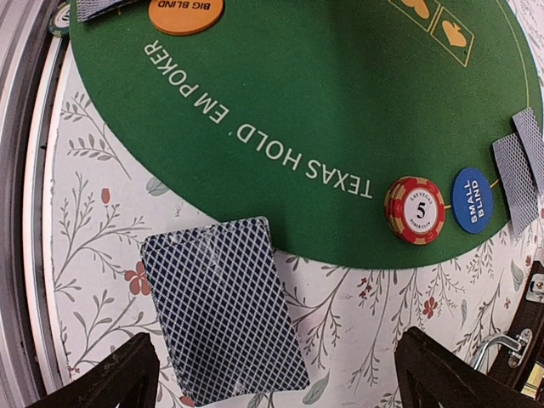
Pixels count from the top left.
### Tell me how to nudge the arm so it's aiming right at the blue button.
[a] 145mm to the left, then 16mm up
[b] 145mm to the right, then 16mm up
[b]

### Suppose you drive the end effector forward by 68mm. Would you still come up short of the blue button?
[a] No
[b] Yes
[b]

